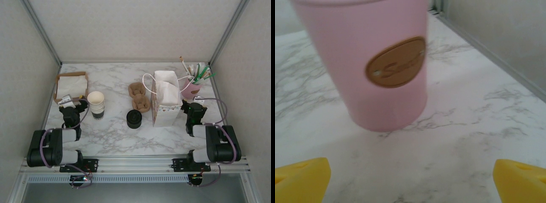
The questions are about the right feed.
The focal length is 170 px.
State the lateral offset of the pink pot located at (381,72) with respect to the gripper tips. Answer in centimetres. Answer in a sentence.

With respect to the gripper tips, the lateral displacement of the pink pot located at (381,72) is 2.4 centimetres left.

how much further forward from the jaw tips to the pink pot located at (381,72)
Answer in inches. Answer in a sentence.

Along where the gripper points, the separation between its tips and the pink pot located at (381,72) is 2.2 inches.

